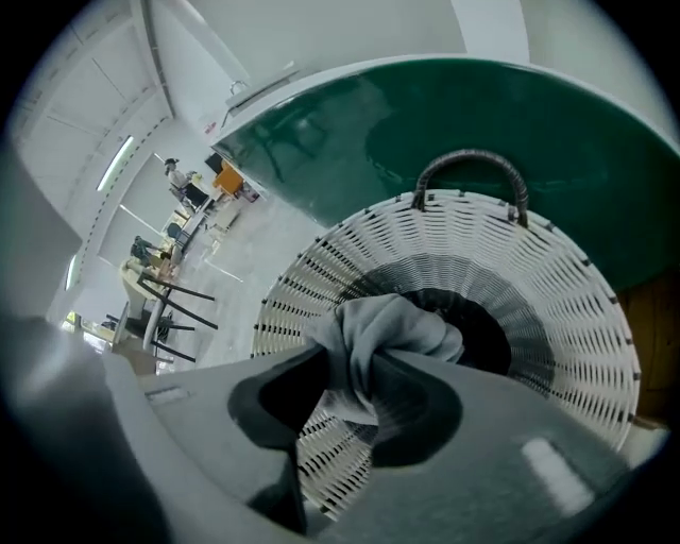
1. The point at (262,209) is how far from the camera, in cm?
165.1 centimeters.
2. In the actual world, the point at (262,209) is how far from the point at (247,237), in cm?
39.0 centimeters.
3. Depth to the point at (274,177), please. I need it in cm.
30.4 centimeters.
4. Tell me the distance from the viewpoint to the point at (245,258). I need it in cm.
127.5 centimeters.
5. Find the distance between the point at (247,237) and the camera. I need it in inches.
58.4 inches.
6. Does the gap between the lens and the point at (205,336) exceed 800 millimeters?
Yes.
